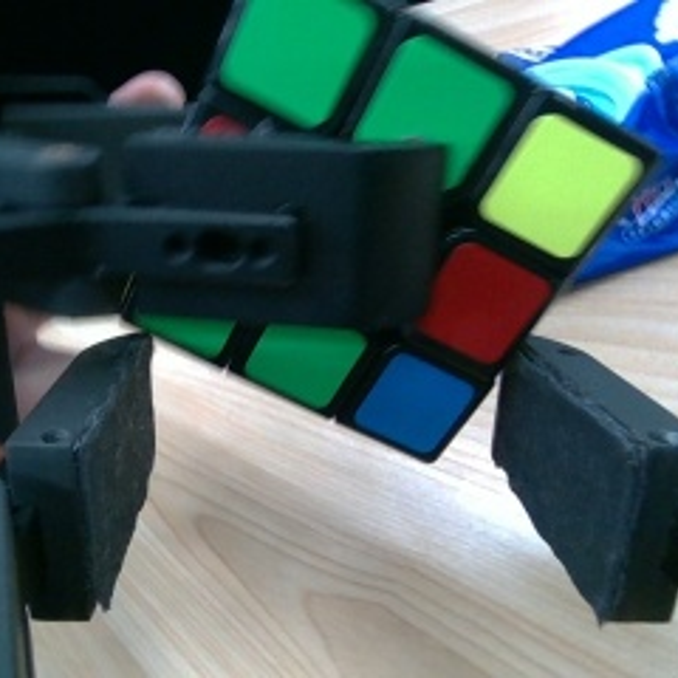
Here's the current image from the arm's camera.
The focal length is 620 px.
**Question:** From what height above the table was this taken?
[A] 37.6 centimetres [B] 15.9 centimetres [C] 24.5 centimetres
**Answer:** [B]

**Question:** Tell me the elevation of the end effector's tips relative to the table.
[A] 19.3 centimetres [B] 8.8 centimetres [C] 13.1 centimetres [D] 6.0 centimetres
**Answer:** [B]

